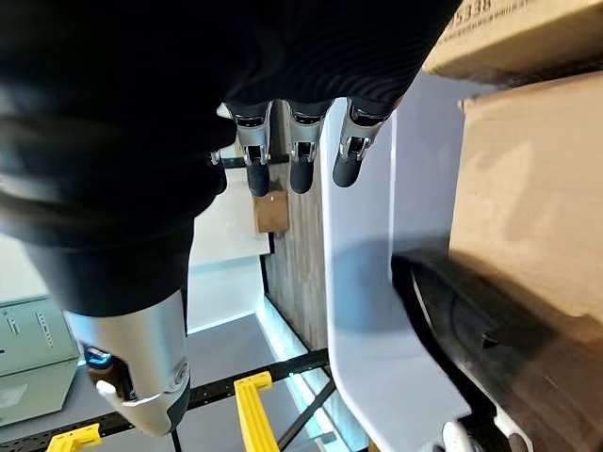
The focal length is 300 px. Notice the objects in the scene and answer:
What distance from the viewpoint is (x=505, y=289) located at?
243mm

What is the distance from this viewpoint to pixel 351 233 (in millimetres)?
308

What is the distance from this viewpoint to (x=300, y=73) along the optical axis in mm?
76

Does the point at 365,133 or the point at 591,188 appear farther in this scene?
the point at 591,188

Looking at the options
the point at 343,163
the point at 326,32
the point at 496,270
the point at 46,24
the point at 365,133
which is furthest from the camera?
the point at 496,270

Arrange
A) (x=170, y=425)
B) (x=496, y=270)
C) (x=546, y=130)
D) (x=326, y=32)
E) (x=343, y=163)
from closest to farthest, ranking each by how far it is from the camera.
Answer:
(x=326, y=32)
(x=170, y=425)
(x=343, y=163)
(x=546, y=130)
(x=496, y=270)

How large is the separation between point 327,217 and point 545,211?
0.166m

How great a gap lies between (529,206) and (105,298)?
0.847ft

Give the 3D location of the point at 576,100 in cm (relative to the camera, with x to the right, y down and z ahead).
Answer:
(16.7, -8.1, 17.0)

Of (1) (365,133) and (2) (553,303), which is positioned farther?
(2) (553,303)

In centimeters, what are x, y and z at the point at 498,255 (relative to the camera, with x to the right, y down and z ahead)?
(17.2, 1.3, 24.2)

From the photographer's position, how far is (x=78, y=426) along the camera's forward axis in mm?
591

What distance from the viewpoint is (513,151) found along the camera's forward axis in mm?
210

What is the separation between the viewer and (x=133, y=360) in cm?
7.1

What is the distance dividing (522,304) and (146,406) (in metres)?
0.267

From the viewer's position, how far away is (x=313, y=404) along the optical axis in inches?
30.96

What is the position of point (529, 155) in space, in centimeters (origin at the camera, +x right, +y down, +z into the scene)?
(16.4, -5.7, 20.2)

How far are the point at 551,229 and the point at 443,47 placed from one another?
0.140 meters

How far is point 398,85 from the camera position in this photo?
0.279ft

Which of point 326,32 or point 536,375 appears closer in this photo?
point 326,32

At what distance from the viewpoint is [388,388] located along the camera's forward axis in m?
0.330

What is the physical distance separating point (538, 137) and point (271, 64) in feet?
0.695

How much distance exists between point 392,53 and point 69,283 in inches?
3.44
